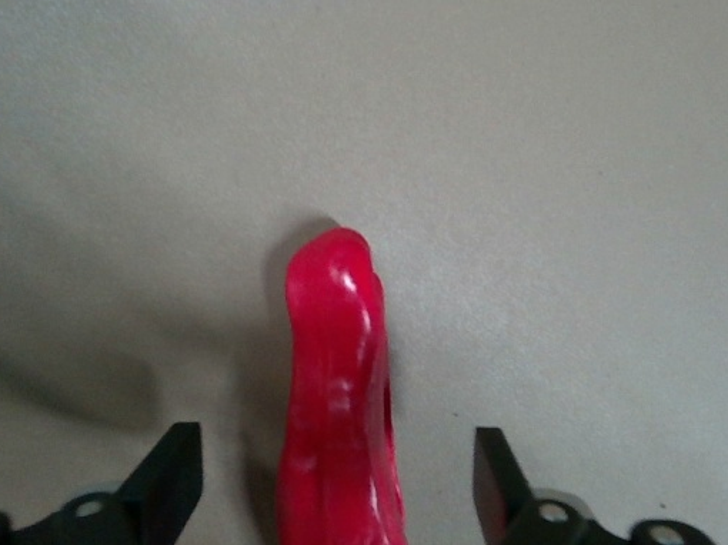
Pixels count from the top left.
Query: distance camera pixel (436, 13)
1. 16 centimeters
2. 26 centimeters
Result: 1.
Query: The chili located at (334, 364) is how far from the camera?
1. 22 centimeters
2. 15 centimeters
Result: 2.
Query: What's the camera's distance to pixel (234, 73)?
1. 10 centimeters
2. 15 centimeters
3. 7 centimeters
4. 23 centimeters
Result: 2.
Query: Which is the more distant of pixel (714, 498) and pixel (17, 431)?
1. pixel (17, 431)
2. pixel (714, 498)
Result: 2.
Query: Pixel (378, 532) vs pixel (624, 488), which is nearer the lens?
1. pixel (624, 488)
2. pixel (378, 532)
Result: 2.
